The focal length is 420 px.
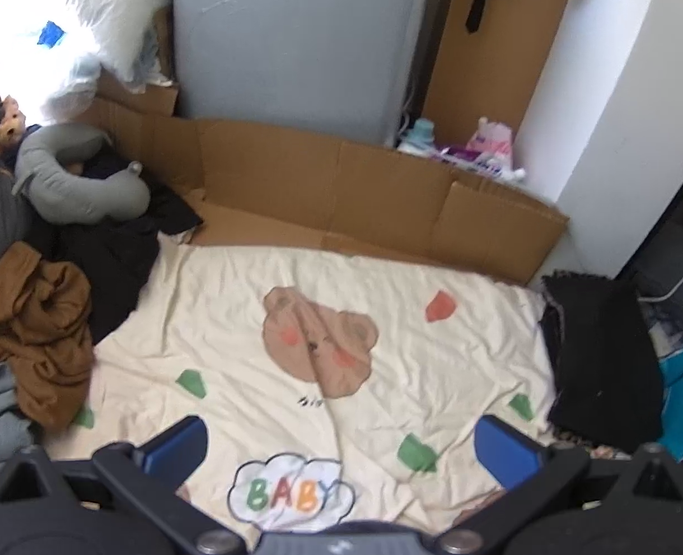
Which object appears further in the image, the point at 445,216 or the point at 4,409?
the point at 445,216

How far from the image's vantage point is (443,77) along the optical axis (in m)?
0.86

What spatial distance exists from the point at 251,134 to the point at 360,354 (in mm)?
455

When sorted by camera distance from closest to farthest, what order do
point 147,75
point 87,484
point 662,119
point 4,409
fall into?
point 87,484 < point 4,409 < point 662,119 < point 147,75

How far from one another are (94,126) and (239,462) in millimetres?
739

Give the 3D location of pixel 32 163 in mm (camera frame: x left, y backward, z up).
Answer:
(535, -556, 215)

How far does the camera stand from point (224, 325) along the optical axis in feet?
2.15

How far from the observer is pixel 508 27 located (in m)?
0.73

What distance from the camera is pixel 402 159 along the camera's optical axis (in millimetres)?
705

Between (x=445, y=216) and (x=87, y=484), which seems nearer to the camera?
(x=87, y=484)

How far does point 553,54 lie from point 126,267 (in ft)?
3.16

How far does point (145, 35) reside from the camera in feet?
1.97

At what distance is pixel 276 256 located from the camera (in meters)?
0.77

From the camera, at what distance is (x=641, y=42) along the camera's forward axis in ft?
1.43

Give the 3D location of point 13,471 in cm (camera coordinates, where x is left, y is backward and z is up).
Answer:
(7.3, -6.3, -4.0)

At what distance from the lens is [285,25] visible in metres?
0.61

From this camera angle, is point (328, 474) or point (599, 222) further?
point (599, 222)

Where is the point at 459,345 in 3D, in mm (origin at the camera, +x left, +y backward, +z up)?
(-204, -695, -116)

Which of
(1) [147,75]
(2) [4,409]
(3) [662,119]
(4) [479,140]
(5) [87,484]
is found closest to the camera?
(5) [87,484]

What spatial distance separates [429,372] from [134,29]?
78.7 centimetres

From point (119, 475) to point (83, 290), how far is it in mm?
633

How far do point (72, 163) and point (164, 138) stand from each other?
202mm

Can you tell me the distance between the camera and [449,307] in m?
0.75
